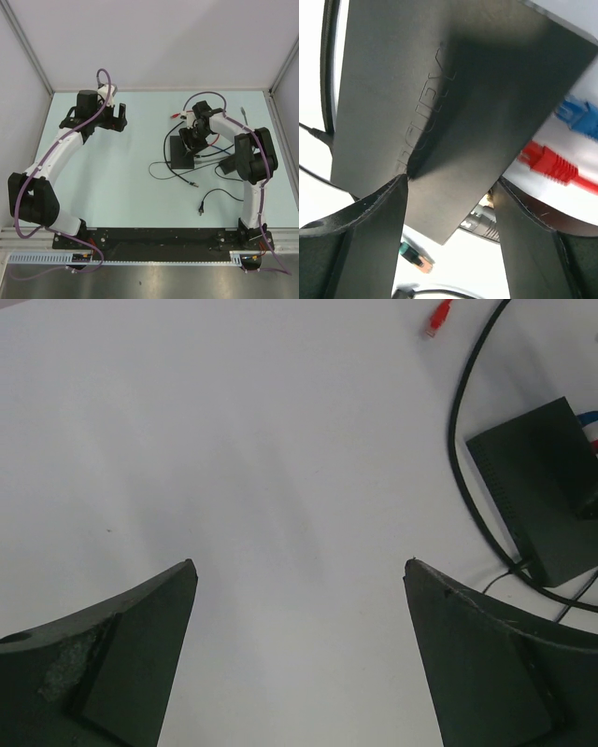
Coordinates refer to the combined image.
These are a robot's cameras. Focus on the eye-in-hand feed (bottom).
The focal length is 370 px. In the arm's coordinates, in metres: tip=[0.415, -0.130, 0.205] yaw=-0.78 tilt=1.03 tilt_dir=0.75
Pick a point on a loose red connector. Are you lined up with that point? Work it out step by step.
Loose red connector: at (437, 318)
Where the gripper would land if lowered straight down: (289, 576)
Gap right in the image ≈ 0.149 m
Gap up in the image ≈ 0.253 m
Image right, in the arm's axes = (cos(yaw), sin(yaw)) = (cos(-0.78), sin(-0.78)) = (0.711, -0.703)
Image up, in the arm's axes = (-sin(yaw), cos(yaw)) = (0.703, 0.711)
Move = gap right × image right + gap up × image up = 0.149 × (0.711, -0.703) + 0.253 × (0.703, 0.711) = (0.284, 0.075) m
New position = tip + move = (0.415, -0.130) + (0.284, 0.075) = (0.699, -0.055) m
Length of the move = √(0.284² + 0.075²) = 0.294 m
Lined up (within 0.02 m)? 0.294 ≥ 0.02, so no
